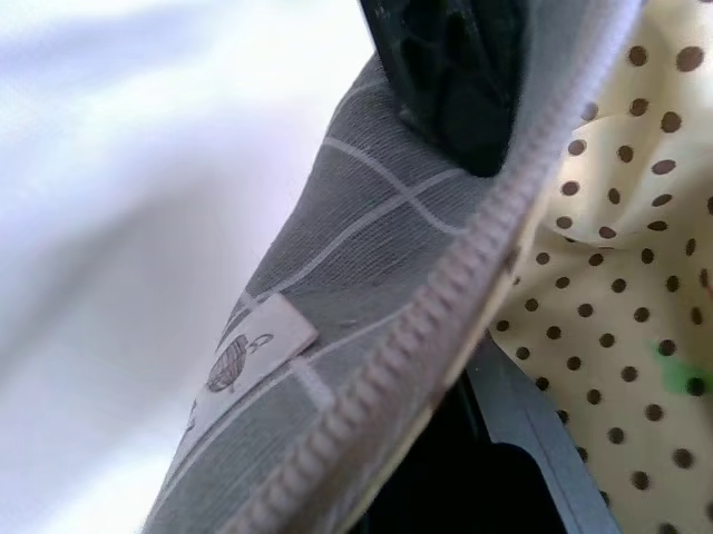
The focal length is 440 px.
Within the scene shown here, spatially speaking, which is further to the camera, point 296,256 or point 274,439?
point 296,256

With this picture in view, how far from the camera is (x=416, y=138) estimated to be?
7.1cm

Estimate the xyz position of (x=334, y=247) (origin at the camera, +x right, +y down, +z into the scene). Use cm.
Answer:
(-0.3, -0.3, 6.9)

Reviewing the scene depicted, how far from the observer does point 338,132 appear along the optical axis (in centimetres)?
7.9

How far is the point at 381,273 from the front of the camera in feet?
0.214

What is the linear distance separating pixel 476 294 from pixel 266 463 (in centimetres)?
3.2

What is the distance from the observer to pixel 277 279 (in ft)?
0.242

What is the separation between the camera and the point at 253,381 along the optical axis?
6.2 centimetres

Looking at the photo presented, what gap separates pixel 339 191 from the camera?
0.240ft

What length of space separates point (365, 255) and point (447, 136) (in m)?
0.023

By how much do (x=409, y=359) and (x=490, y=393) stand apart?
2.0cm

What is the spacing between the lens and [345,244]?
2.68 inches

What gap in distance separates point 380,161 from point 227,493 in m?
0.052

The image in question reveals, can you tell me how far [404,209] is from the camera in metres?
0.068

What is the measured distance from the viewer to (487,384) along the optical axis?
0.222 ft

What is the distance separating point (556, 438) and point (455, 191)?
0.039 meters

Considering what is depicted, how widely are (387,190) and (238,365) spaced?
0.115 ft

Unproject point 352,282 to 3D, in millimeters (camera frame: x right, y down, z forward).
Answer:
(0, 2, 66)

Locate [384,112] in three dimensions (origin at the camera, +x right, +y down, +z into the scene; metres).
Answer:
(0.006, -0.026, 0.074)
